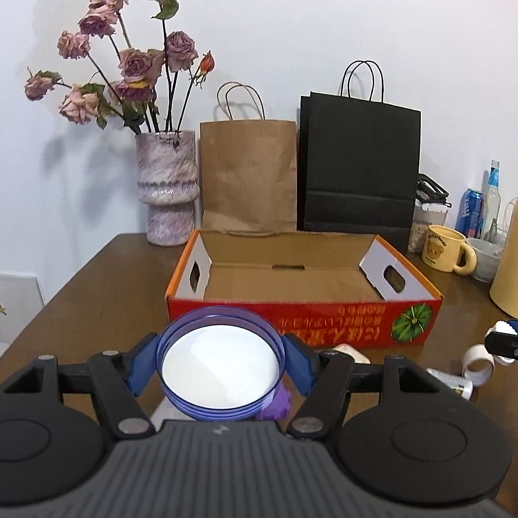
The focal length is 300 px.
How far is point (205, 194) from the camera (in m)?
0.652
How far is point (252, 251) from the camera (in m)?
0.523
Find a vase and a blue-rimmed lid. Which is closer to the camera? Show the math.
Vase: pixel (167, 166), depth ≈ 55.2 cm
Blue-rimmed lid: pixel (216, 315), depth ≈ 15.6 cm
Compare the depths: 15.6 < 55.2
Answer: blue-rimmed lid
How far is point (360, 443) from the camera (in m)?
0.050
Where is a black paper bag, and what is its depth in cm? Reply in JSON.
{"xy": [364, 146], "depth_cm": 51.4}
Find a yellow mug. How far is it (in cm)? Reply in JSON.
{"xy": [444, 249], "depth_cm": 49.8}
